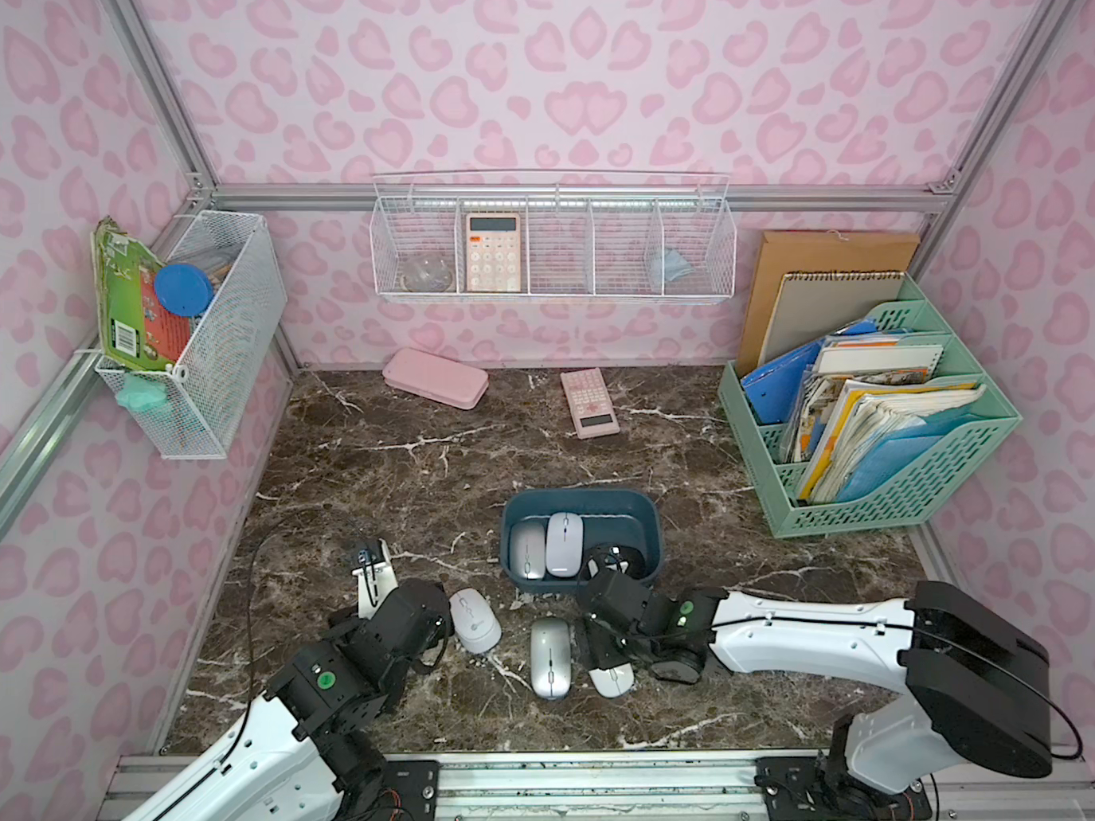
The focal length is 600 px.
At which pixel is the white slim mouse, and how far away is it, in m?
(612, 683), 0.816 m
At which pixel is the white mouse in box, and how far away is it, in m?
(564, 531), 0.959 m
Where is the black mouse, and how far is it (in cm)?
(623, 558), 95.1 cm
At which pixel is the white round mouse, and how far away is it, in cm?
(478, 627), 86.3 cm
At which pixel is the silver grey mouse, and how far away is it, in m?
(550, 639), 0.882 m
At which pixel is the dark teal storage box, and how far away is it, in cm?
(608, 515), 100.6 cm
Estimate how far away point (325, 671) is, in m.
0.540
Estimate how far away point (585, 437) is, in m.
1.110
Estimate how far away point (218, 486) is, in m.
1.021
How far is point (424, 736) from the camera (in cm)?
79.7
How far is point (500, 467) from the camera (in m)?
1.076
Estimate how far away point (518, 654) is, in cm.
86.2
